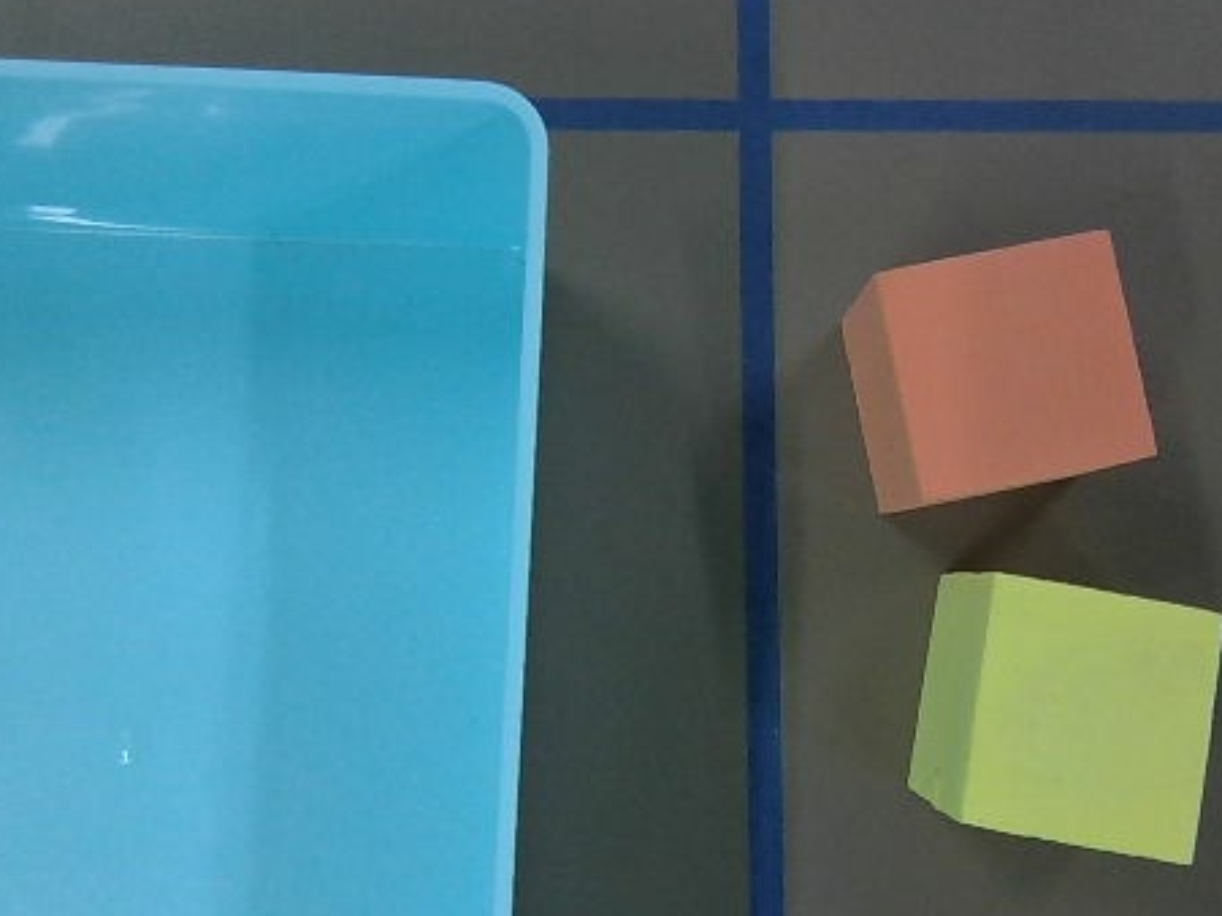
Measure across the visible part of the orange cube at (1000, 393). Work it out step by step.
Real size ≈ 6.1 cm
Opposite edges: (972, 255), (1019, 486)
Size in pixels = √((1019 − 972)² + (486 − 255)²) = 236 px
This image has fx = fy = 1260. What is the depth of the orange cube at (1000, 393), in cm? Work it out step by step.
Distance from the camera = focal length × real size ÷ size in pixels = 1260 × 6.1 ÷ 236 = 32.6 cm
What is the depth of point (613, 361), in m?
0.377
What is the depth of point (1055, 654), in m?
0.319
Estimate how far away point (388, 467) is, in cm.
37.0
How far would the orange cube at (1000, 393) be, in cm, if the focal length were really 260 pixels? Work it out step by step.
Distance from the camera = focal length × real size ÷ size in pixels = 260 × 6.1 ÷ 236 = 6.7 cm
